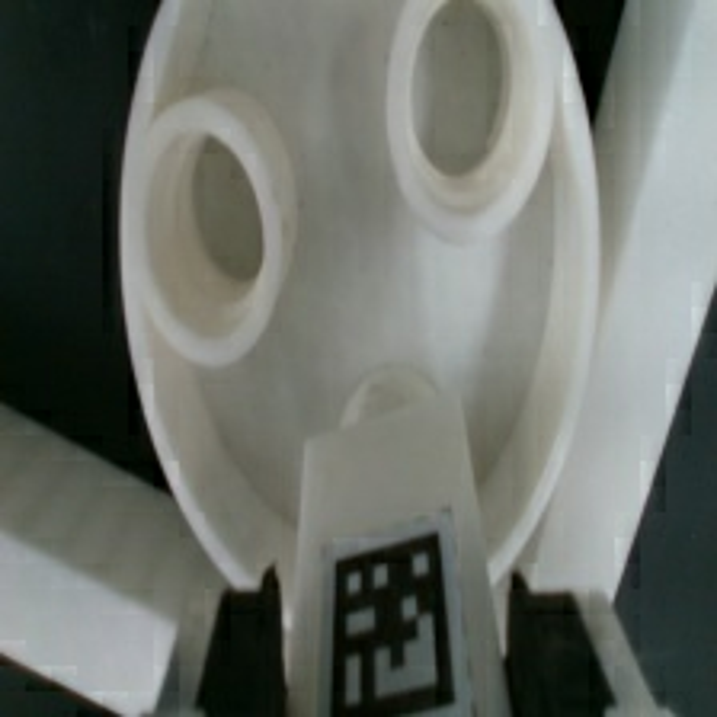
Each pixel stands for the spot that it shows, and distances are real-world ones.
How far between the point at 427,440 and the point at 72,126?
0.106 m

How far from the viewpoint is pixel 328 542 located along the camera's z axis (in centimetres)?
9.6

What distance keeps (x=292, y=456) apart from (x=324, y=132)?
0.169ft

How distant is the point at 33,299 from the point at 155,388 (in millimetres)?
51

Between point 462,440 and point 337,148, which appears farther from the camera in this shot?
point 337,148

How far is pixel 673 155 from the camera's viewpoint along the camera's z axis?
106 millimetres

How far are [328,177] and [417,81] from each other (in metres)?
0.026

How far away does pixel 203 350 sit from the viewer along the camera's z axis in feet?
0.392

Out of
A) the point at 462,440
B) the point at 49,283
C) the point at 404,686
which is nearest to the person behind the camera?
the point at 404,686

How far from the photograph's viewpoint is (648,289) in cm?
11.1

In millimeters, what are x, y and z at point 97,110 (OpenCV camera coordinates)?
(-70, -36, 134)

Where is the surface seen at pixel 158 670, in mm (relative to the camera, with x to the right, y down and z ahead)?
(-52, 46, 129)

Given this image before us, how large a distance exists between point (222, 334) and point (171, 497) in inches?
1.72

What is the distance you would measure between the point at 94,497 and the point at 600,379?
0.426 ft

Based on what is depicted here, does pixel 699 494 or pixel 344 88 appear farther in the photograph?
pixel 699 494

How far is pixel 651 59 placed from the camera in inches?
4.43

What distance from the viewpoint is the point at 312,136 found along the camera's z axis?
0.418ft

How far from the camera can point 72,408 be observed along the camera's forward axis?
14.8 cm

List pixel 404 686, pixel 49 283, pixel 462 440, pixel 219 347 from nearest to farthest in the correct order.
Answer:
pixel 404 686 → pixel 462 440 → pixel 219 347 → pixel 49 283

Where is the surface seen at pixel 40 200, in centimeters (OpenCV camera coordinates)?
(-8.8, -2.3, 13.8)

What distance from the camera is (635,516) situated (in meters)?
0.120

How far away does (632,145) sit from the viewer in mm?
114

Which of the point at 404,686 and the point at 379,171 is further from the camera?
the point at 379,171
